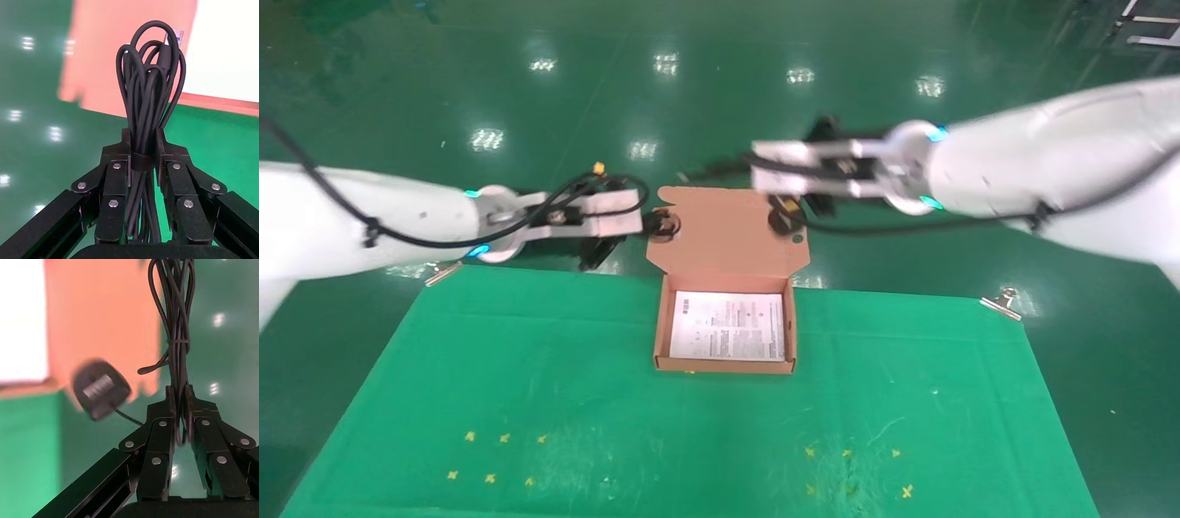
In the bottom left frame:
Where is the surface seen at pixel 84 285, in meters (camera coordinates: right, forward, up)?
(-0.082, 0.460, 0.194)

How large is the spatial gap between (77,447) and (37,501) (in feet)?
0.39

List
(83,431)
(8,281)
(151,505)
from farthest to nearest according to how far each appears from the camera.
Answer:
(83,431) > (8,281) > (151,505)

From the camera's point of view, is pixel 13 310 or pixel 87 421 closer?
pixel 13 310

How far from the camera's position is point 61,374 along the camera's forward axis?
466 millimetres

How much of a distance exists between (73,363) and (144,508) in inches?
17.06

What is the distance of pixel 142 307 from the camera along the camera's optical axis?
54.5 centimetres

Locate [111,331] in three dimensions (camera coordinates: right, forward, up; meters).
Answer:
(-0.036, 0.510, 0.120)

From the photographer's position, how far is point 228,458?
0.277 feet

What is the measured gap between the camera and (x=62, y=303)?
449 mm

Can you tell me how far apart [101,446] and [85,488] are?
48.8 cm

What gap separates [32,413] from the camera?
0.45 meters

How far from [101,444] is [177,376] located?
0.44m

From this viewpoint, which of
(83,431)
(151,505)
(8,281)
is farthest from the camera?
(83,431)

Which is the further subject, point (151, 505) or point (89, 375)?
point (89, 375)

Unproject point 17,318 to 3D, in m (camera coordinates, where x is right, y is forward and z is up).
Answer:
(-0.179, 0.412, 0.113)

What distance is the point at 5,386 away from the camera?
1.345 ft

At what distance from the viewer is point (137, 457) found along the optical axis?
101 mm

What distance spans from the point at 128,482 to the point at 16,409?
383 mm

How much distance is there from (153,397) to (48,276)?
0.36 m

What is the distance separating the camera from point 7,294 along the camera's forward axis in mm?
402

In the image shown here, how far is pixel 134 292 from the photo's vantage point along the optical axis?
0.52 m

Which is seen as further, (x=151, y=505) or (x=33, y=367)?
(x=33, y=367)
